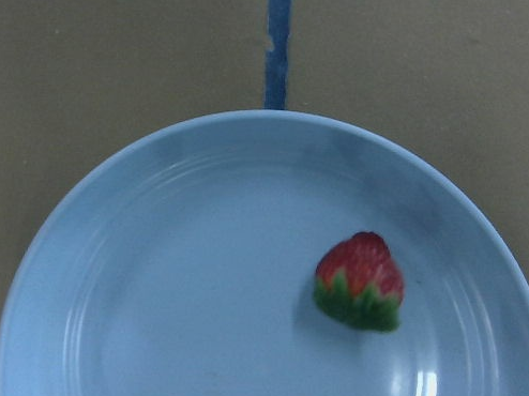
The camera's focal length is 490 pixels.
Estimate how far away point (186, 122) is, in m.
0.18
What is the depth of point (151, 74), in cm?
21.2
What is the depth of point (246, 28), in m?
0.21
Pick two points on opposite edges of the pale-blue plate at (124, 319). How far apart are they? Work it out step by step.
True size: about 18.1 cm
Opposite edges: (18, 269), (519, 269)
Size in the image = 519 - 18 = 501 px
